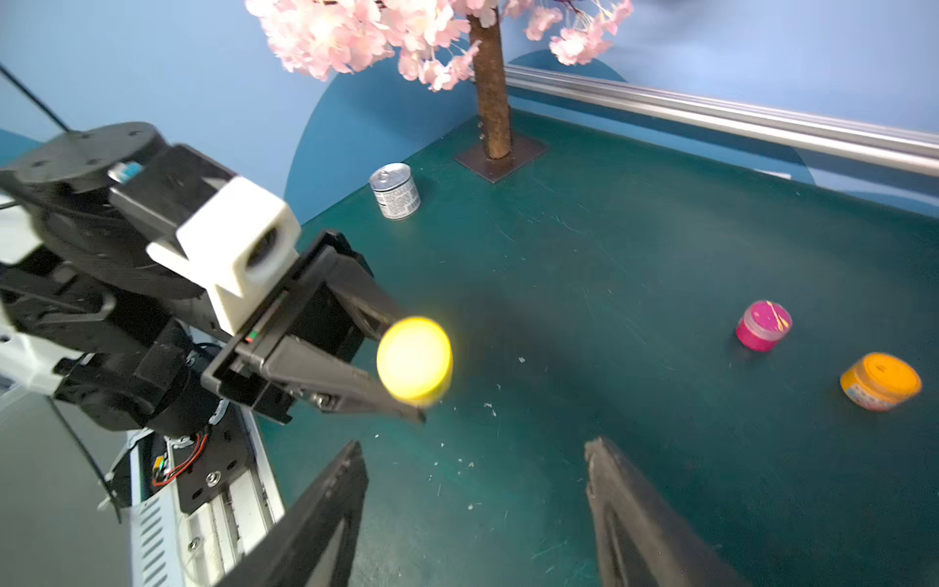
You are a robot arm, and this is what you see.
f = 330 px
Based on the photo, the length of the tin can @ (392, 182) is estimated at 10 cm.
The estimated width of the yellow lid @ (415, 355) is 3 cm.
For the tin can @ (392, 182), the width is 7 cm.
